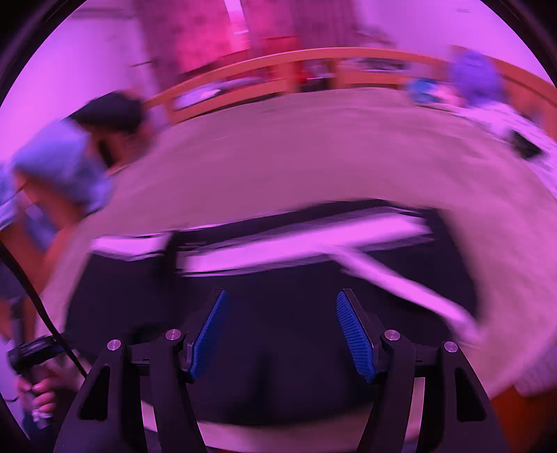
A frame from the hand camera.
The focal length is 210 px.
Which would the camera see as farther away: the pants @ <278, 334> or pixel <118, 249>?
Pixel <118, 249>
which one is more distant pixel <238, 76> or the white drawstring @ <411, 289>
Pixel <238, 76>
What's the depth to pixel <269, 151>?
Around 50.5 centimetres
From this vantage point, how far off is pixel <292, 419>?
Around 13.5 centimetres
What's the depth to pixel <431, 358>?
Around 5.9 centimetres
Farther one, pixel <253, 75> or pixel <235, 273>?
Pixel <253, 75>
